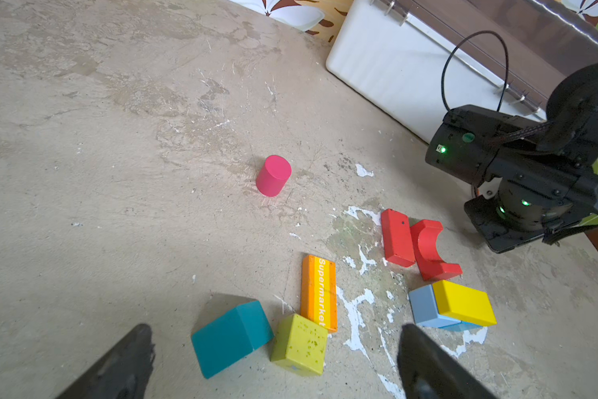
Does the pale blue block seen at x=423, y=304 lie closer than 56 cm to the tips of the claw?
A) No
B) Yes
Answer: B
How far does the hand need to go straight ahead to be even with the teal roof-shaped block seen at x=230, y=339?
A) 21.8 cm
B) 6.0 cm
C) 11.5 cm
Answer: B
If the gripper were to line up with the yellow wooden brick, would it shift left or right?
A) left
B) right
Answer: B
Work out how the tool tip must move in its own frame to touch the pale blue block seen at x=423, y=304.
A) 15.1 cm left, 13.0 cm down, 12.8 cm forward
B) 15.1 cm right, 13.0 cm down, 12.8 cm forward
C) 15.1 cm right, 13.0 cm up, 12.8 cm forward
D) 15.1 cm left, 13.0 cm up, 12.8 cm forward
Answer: B
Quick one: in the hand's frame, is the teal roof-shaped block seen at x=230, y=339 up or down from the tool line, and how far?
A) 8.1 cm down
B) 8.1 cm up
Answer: A
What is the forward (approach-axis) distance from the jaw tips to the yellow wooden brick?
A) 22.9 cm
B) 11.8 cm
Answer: B
